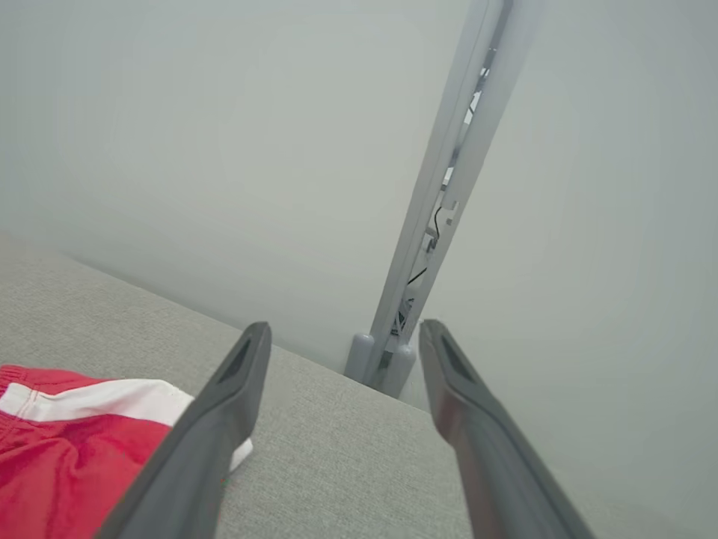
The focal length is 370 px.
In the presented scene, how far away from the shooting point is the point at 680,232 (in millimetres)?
435

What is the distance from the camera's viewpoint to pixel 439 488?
29.6 centimetres

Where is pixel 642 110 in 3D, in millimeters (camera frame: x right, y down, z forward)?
(307, -172, 405)

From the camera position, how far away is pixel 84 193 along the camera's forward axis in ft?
2.19

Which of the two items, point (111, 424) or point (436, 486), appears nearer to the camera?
point (111, 424)

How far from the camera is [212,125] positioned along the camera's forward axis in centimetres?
54.8

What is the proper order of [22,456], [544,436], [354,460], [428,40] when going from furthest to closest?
1. [544,436]
2. [428,40]
3. [354,460]
4. [22,456]

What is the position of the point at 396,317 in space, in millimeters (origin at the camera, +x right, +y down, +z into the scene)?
(59, 80, 607)

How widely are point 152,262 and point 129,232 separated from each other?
0.232 ft

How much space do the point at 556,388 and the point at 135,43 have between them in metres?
0.81

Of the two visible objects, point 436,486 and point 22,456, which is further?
point 436,486

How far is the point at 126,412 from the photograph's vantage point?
235 mm

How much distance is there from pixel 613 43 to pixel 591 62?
0.083 feet

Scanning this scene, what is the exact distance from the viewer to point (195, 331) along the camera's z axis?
394mm

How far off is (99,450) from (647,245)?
0.57 m

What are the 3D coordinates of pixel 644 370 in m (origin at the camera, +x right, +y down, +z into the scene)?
(0.383, 0.136, 0.507)

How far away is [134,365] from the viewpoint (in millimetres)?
323

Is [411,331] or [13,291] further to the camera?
[411,331]

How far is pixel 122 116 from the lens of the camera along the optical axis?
1.896 feet

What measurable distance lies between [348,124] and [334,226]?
14.8 centimetres

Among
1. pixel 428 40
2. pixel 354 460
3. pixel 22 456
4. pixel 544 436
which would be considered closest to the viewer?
pixel 22 456

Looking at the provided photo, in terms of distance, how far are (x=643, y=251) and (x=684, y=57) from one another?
21.1 cm

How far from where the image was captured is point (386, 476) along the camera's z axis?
0.29m
